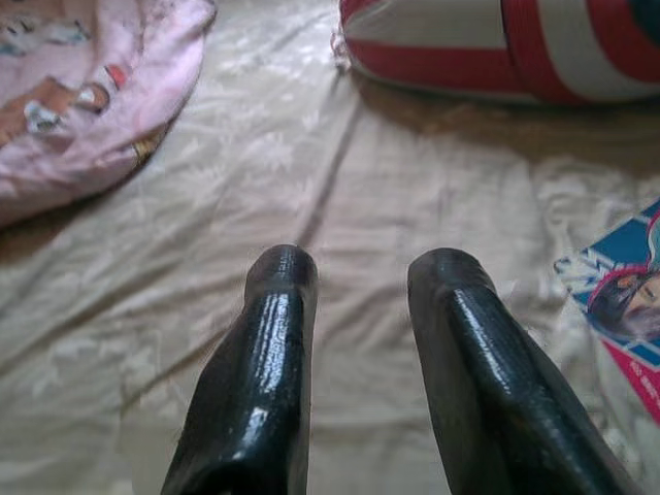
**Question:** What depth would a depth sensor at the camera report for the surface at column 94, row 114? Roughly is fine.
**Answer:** About 59 cm.

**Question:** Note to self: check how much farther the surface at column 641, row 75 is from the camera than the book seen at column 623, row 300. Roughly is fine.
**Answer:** About 16 cm.

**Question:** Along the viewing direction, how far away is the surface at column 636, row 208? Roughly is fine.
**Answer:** About 53 cm.

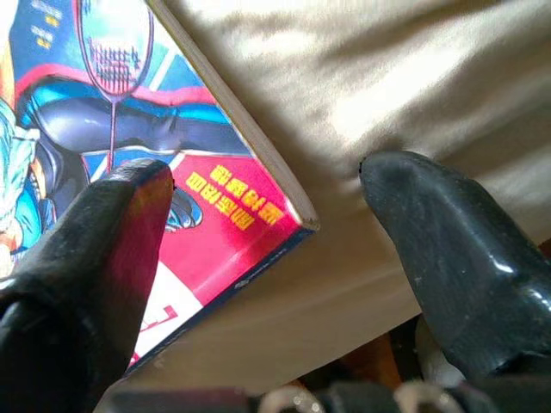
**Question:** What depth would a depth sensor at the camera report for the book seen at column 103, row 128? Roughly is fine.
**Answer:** About 14 cm.

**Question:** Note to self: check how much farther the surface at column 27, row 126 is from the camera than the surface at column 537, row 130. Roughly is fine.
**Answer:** About 7 cm.

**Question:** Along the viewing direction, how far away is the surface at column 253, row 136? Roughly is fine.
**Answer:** About 11 cm.

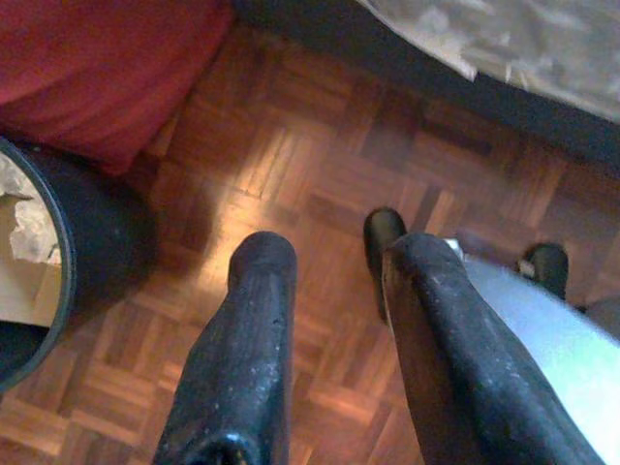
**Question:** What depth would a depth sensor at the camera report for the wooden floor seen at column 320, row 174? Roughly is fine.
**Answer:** About 64 cm.

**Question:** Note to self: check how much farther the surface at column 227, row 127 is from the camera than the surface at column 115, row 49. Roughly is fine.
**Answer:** About 20 cm.

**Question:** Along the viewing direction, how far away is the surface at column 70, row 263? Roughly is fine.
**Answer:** About 39 cm.

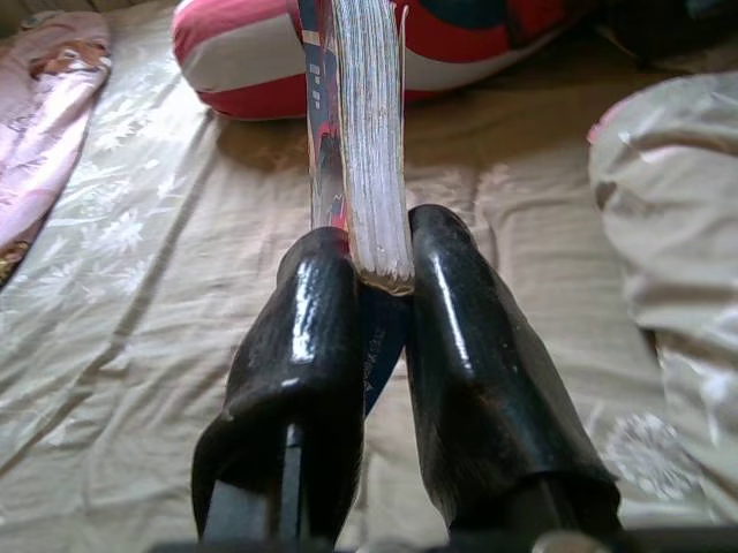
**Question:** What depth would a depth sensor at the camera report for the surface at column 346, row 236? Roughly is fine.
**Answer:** About 7 cm.

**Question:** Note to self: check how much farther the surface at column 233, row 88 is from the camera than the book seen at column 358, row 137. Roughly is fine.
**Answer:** About 61 cm.

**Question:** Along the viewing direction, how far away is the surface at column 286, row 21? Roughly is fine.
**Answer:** About 61 cm.

